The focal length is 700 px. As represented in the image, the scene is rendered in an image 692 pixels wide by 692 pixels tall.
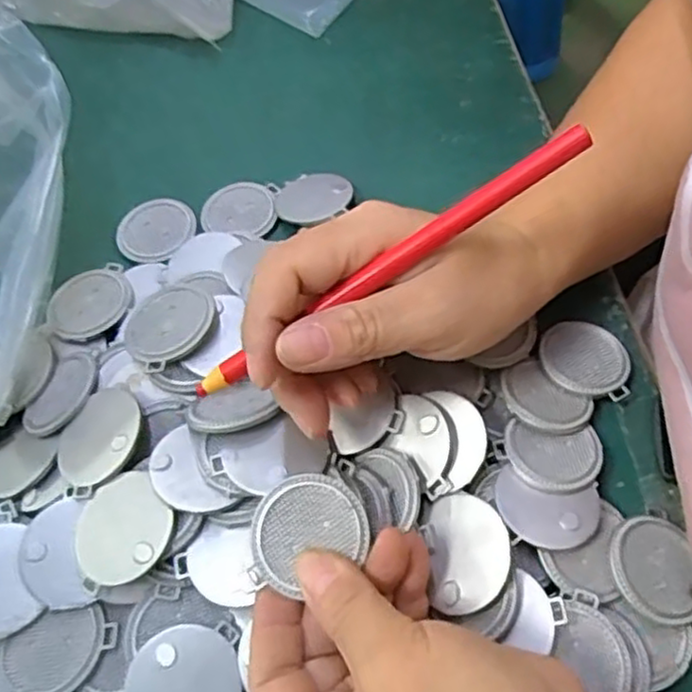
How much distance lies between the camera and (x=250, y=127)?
40.4cm

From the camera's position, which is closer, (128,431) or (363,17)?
(128,431)

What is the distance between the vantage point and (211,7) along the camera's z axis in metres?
0.44

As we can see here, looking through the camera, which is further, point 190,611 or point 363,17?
point 363,17

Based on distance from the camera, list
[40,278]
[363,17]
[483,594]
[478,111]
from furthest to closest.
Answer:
[363,17]
[478,111]
[40,278]
[483,594]

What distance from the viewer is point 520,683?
20.0 cm

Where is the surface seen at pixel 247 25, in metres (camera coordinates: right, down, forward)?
(-0.063, -0.209, 0.444)

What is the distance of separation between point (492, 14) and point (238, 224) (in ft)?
0.72

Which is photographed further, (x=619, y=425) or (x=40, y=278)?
(x=40, y=278)

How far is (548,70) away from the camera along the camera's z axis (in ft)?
4.38

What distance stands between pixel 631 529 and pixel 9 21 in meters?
0.34

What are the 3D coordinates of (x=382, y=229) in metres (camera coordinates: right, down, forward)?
(0.013, -0.042, 0.242)

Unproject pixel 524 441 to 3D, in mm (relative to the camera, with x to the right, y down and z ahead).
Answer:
(75, 39, 290)

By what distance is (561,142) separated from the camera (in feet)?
0.73

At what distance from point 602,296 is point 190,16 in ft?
0.99

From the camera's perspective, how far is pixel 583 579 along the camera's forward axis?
0.881 feet

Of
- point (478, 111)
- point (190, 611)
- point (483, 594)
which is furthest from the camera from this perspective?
point (478, 111)

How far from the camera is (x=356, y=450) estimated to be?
288 mm

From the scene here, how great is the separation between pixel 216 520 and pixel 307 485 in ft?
0.16

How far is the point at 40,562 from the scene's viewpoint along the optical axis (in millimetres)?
289

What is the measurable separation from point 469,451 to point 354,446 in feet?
0.15

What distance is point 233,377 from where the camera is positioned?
0.840ft

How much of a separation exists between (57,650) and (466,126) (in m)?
0.32
